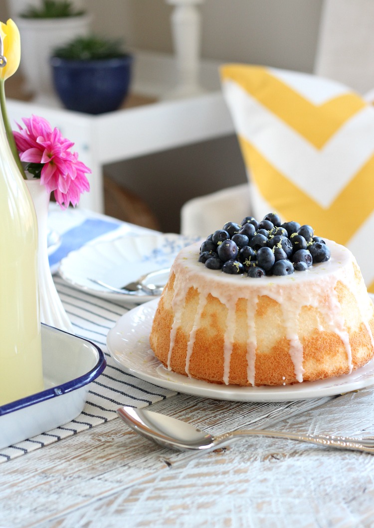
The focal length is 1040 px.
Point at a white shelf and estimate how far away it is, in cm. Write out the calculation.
Position in the image: (138, 121)
Endpoints: (15, 126), (222, 99)
Apparent span = sqrt((222 - 15)^2 + (126 - 99)^2) = 209 px
True span: about 41.0 cm
Distance = focal length * true span / apparent span = 1040 * 41.0 / 209 = 204.0 cm
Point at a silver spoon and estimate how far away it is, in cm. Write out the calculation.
Position in the image: (139, 284)
Endpoints: (91, 281), (166, 281)
Apparent span = 166 - 91 = 75 px
True span: about 7.7 cm
Distance = focal length * true span / apparent span = 1040 * 7.7 / 75 = 106.8 cm
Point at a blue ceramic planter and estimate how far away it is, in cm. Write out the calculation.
Position in the image: (92, 83)
Endpoints: (54, 83), (129, 82)
Apparent span = sqrt((129 - 54)^2 + (83 - 82)^2) = 75 px
True span: about 14.5 cm
Distance = focal length * true span / apparent span = 1040 * 14.5 / 75 = 201.1 cm
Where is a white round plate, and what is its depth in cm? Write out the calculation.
Position in the image: (121, 263)
Endpoints: (63, 278), (195, 240)
Apparent span = sqrt((195 - 63)^2 + (278 - 240)^2) = 137 px
True span: about 14.9 cm
Distance = focal length * true span / apparent span = 1040 * 14.9 / 137 = 113.1 cm
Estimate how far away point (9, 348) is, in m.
0.827
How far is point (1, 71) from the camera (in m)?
0.813
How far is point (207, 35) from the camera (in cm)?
246.8
